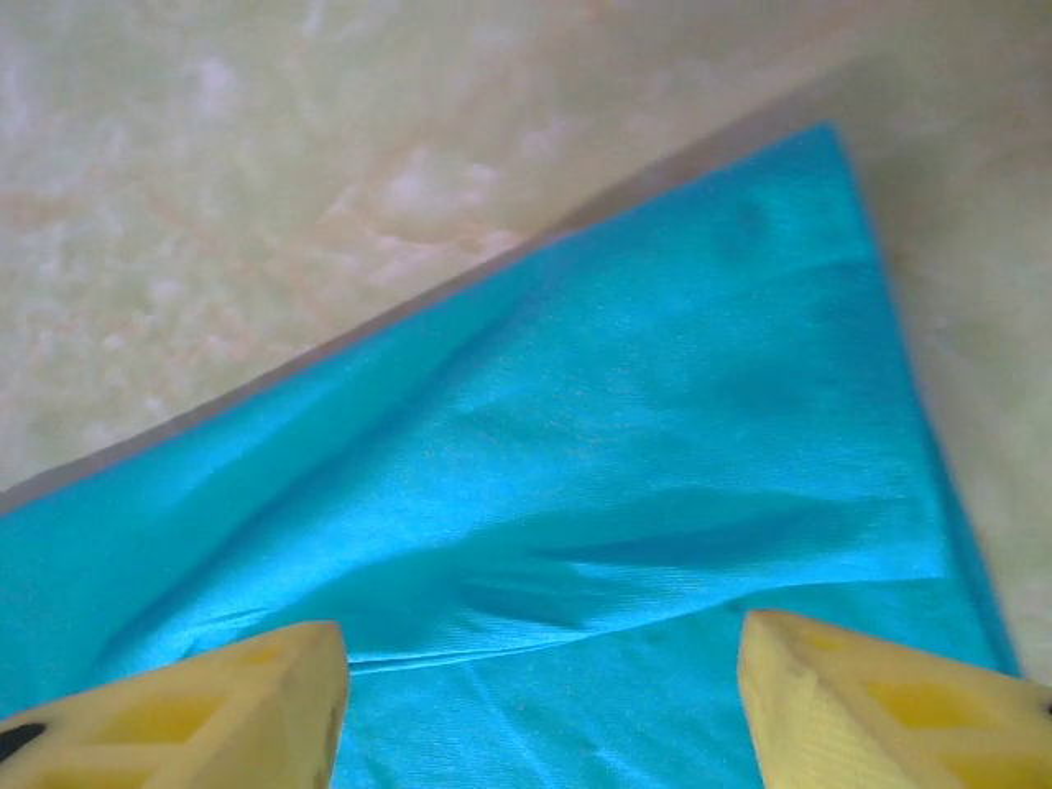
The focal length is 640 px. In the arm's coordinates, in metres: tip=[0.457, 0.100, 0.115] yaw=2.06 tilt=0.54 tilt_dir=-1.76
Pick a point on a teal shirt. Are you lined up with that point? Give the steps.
Teal shirt: pixel (623, 510)
Where the gripper would land: (681, 492)
Gap right in the image: about -0.017 m
Gap up in the image: about -0.007 m
Image right, in the arm's axes = (cos(yaw), sin(yaw)) = (cos(2.06), sin(2.06)) = (-0.470, 0.883)
Image up, in the arm's axes = (-sin(yaw), cos(yaw)) = (-0.883, -0.470)
Move = gap right * image right + gap up * image up = -0.017 * (-0.470, 0.883) + (-0.007) * (-0.883, -0.470) = (0.014, -0.012) m
Target = tip + move = (0.457, 0.100) + (0.014, -0.012) = (0.471, 0.088) m
Length of the move = sqrt(0.014^2 + (-0.012)^2) = 0.018 m
Lined up (within 0.02 m)? 0.018 < 0.02, so yes
